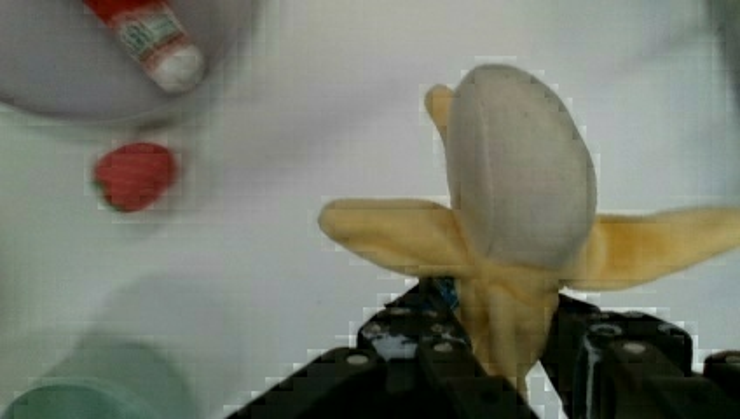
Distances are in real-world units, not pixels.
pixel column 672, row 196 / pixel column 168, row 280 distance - 14.3 inches
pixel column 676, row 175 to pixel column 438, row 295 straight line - 11.9 inches
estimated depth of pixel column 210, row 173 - 15.8 inches
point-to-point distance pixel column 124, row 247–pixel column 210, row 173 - 3.3 inches
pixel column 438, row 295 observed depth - 5.7 inches
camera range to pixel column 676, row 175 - 14.8 inches
